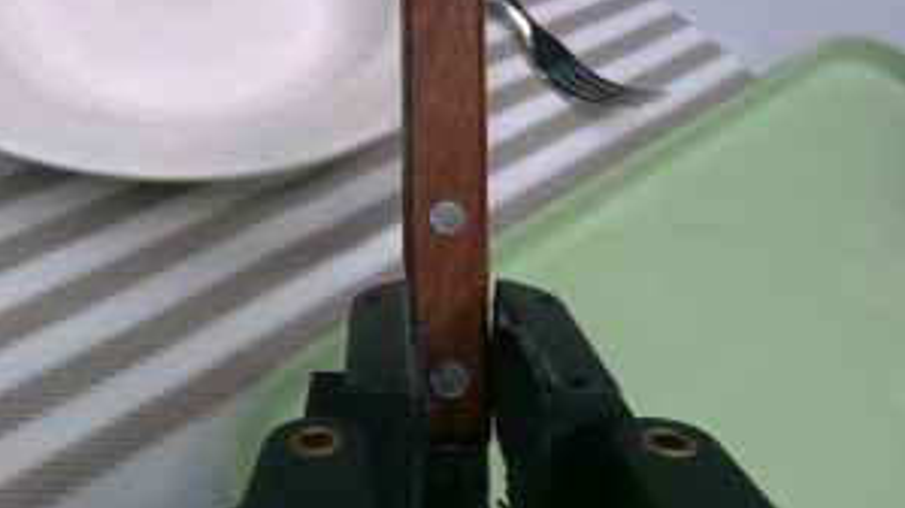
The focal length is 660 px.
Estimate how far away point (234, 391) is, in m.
0.180
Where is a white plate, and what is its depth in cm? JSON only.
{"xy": [146, 55], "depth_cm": 23.0}
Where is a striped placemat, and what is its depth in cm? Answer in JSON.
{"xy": [25, 319], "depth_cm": 18.0}
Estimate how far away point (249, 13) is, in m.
0.251
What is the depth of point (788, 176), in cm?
27.1
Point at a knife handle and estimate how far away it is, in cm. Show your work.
Pixel: (443, 61)
Edge pixels: (403, 189), (485, 188)
Apparent size = √((485 − 403)² + (189 − 188)²) = 82 px
Actual size ≈ 1.2 cm
Depth = focal length × actual size / apparent size = 660 × 1.2 / 82 = 9.7 cm
